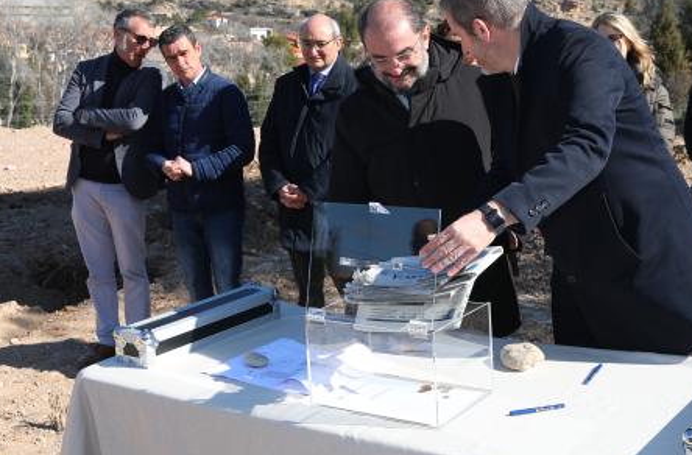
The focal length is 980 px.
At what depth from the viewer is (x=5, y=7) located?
37.9 m

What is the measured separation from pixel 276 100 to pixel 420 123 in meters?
1.47

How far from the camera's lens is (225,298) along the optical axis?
3112 mm

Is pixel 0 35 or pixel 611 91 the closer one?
pixel 611 91

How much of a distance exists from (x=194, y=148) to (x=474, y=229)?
9.03 feet

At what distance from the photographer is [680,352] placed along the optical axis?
2524 mm

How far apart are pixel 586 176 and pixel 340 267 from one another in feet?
2.17

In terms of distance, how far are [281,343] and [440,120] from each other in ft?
2.93

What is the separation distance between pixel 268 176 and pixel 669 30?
25.3 metres

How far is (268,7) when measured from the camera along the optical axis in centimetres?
6362

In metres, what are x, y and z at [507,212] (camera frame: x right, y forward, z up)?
(0.35, 2.13, 0.03)

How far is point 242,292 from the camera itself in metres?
3.16

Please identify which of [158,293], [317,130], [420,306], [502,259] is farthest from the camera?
[158,293]

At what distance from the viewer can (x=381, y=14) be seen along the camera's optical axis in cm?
305

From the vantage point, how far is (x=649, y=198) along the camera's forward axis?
2.36 m

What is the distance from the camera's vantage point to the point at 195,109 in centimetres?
462

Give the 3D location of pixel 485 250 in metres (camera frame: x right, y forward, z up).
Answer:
(0.33, 2.27, -0.05)

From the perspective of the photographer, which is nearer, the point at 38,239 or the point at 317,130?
the point at 317,130

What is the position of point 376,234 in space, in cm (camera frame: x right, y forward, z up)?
(8, 243, -2)

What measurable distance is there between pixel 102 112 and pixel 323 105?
3.70 feet

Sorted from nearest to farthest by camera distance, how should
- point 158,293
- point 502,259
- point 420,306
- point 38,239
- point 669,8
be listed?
point 420,306 → point 502,259 → point 158,293 → point 38,239 → point 669,8

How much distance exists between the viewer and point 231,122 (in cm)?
464
